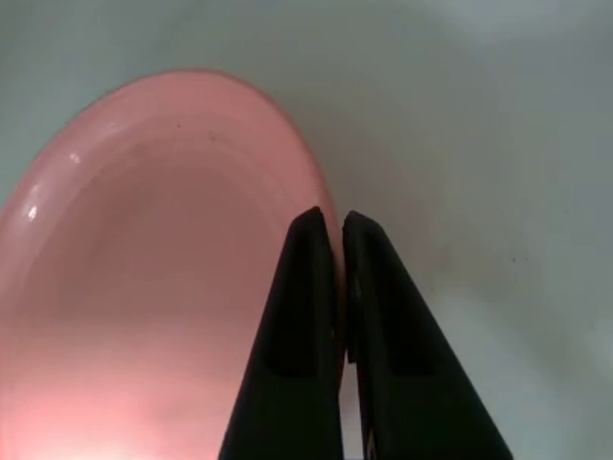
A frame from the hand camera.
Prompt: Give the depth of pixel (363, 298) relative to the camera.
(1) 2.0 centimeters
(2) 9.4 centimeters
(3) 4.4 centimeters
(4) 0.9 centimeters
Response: (2)

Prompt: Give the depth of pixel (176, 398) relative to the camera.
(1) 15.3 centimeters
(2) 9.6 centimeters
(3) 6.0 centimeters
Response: (1)

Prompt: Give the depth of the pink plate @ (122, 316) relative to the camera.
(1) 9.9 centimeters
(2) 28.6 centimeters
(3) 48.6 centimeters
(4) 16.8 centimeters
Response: (4)

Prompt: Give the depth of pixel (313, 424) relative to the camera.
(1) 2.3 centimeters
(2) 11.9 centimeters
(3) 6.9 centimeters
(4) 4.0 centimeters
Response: (3)

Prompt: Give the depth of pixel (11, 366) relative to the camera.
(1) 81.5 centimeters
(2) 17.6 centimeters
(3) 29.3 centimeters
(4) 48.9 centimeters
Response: (2)

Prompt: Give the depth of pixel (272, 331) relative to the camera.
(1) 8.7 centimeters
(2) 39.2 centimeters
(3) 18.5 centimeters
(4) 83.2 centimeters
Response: (1)

